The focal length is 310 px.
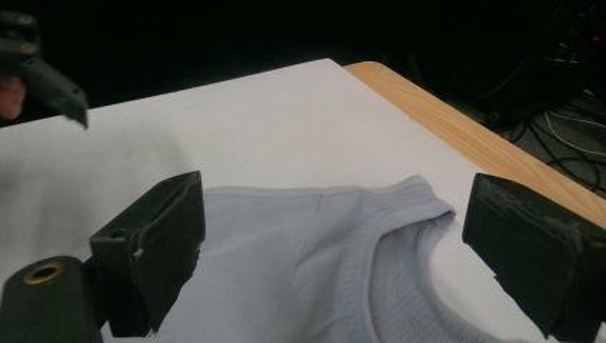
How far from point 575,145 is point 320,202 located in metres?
1.675

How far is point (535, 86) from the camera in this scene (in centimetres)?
138.9

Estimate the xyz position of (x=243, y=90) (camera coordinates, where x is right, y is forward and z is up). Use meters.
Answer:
(-0.083, 0.437, 0.113)

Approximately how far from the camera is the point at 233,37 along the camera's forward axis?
2.079 ft

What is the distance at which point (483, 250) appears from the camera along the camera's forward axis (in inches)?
3.37

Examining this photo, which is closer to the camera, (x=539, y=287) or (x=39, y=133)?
(x=539, y=287)

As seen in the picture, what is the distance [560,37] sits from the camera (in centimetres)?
138.7

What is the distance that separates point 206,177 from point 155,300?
0.824 ft

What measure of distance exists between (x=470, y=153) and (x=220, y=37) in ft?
1.647

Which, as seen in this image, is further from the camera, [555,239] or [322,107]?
[322,107]

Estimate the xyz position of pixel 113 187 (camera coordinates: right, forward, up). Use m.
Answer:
(-0.181, 0.296, -0.016)

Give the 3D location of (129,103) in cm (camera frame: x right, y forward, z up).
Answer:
(-22.9, 40.8, 8.9)

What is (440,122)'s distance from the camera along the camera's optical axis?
1.371ft

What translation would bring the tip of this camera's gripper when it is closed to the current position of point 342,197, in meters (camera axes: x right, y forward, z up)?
(0.022, 0.126, -0.014)

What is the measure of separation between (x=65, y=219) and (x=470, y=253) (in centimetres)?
34.1

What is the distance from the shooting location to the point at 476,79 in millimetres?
1330

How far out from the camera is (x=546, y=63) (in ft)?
4.395

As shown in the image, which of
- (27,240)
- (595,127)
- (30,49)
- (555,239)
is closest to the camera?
(555,239)

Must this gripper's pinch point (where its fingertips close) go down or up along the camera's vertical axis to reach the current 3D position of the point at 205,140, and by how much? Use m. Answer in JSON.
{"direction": "up", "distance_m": 0.041}

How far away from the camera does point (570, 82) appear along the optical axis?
149.4cm

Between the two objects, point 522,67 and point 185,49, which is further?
point 522,67

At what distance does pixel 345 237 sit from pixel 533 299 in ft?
0.499

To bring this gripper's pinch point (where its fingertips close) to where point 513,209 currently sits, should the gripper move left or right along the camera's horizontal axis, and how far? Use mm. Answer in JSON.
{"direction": "right", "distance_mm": 42}

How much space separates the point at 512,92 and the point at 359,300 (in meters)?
1.421

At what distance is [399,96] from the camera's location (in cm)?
46.6

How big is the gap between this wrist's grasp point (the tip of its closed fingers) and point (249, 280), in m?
0.105

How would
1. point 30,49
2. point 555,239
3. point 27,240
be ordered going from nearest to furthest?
point 555,239 < point 30,49 < point 27,240
